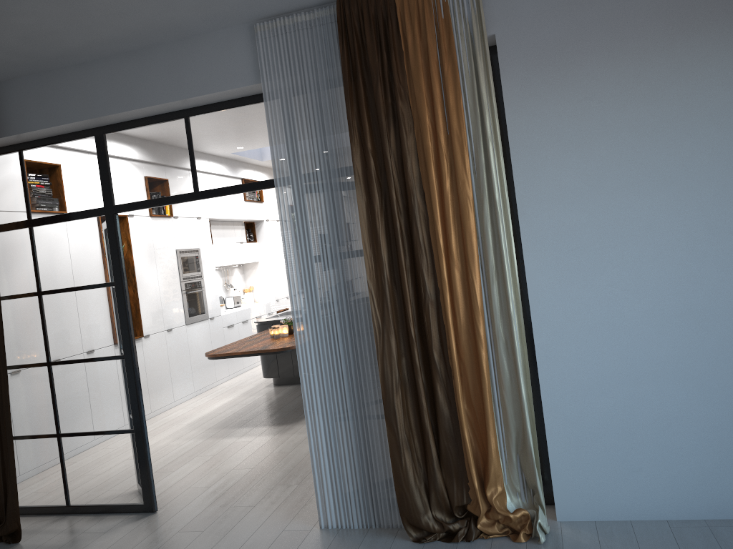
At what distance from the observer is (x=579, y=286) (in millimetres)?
3414

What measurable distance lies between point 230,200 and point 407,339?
706 centimetres

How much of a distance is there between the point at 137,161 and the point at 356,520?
2.73 metres

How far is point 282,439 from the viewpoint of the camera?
5.82m

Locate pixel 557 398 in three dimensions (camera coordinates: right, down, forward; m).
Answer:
(1.05, 0.77, 3.47)

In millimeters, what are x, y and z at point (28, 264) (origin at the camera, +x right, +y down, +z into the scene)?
(-2441, 45, 4590)

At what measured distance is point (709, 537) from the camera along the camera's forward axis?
3.12 meters

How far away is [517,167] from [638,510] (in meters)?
1.95

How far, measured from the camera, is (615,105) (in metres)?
3.33

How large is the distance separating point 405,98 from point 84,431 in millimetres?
3245

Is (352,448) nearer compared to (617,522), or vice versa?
(617,522)

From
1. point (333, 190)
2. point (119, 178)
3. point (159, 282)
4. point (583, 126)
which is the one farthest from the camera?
point (159, 282)

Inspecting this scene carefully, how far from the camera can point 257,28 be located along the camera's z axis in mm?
3782

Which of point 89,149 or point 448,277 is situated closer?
point 448,277

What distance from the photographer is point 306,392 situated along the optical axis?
3.80 metres

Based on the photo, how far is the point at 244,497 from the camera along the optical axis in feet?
14.7

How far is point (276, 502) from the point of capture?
430 cm

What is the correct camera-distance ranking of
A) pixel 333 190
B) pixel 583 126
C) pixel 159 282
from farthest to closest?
pixel 159 282, pixel 333 190, pixel 583 126

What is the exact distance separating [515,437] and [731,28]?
237 cm

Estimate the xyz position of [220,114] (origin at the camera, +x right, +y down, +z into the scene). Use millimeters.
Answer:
(-958, -938, 4152)

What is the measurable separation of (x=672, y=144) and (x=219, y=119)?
2.71m

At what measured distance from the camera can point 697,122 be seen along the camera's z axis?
3231 millimetres

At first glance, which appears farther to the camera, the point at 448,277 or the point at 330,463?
the point at 330,463
